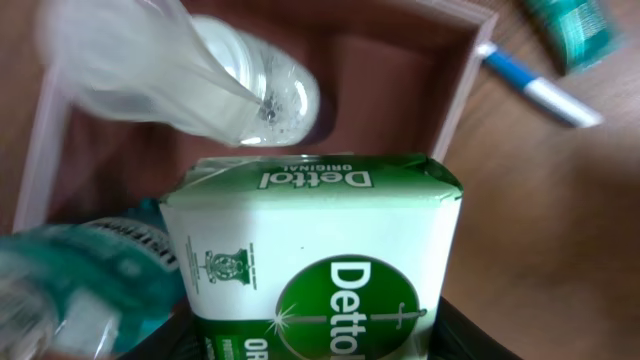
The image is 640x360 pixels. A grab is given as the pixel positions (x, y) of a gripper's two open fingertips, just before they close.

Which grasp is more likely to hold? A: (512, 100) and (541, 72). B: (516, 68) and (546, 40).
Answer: A

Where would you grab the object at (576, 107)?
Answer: [[513, 107], [546, 68]]

